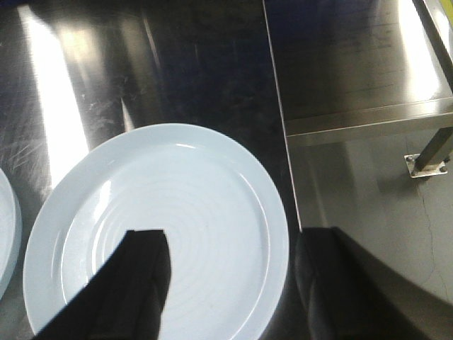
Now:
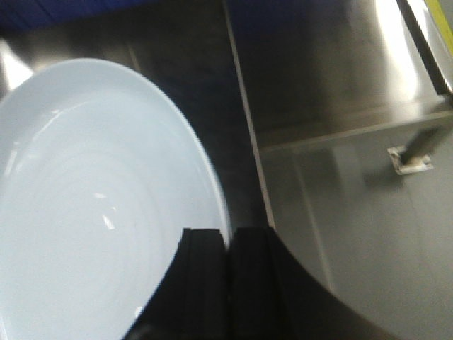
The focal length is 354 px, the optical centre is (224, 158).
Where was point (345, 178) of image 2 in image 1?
[359, 182]
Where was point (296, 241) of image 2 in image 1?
hidden
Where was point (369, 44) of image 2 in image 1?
[389, 48]
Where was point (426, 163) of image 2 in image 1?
[441, 169]
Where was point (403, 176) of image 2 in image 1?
[417, 182]
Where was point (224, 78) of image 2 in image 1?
[253, 29]
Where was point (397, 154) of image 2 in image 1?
[412, 158]
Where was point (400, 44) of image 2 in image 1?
[419, 49]
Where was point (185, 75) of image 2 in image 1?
[220, 26]
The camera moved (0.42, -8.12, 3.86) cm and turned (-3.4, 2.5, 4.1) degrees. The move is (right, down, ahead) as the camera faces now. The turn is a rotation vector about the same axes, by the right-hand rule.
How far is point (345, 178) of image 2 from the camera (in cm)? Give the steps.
Match in image 1: (359, 182)
Lens distortion: small
With the camera's turn undone = (359, 182) rotated by (3.4, -2.5, -4.1) degrees = (342, 152)
Parallax in y = 152 - 178 = -26 px
Pixels from centre = 152 - 158 = -6 px
Depth = (focal length · move down - pixels from centre · move ahead) / parallax = (354 · (-8.12) - (-6) · 3.86) / (-26) = (-2874.48 - (-23.16)) / (-26) = -2851.32 / (-26) = 109.7 cm
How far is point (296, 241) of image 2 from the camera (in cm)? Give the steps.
Match in image 1: hidden, so can't triangulate
Depth by eye ≈ 103.8 cm
